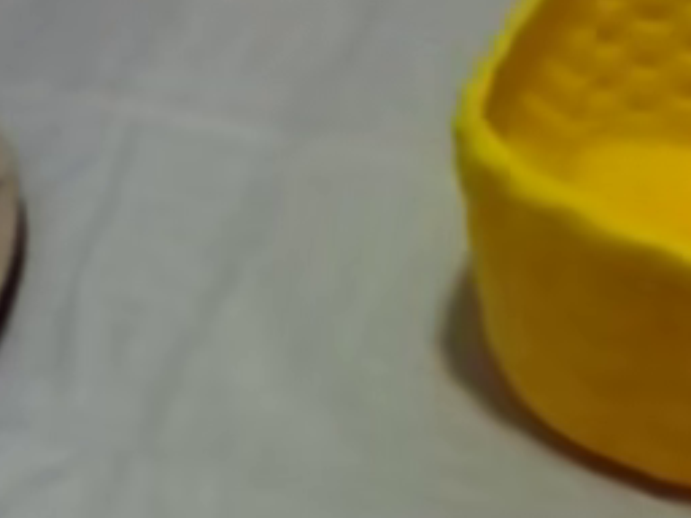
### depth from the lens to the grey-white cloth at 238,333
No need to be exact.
Around 37 cm

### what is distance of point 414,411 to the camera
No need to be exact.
Around 35 cm

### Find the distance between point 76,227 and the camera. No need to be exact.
Around 41 cm

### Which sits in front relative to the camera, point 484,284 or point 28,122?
Point 484,284

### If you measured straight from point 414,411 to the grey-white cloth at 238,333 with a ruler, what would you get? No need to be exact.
Around 7 cm

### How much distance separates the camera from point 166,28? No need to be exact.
Around 53 cm

